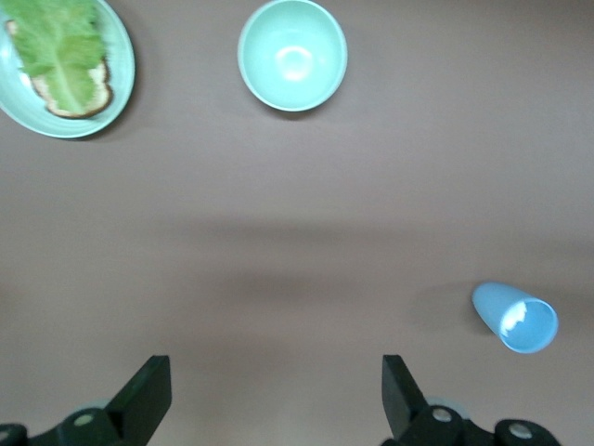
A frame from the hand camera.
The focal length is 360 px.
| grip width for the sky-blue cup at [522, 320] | 2.9 inches |
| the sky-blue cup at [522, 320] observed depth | 21.1 inches |
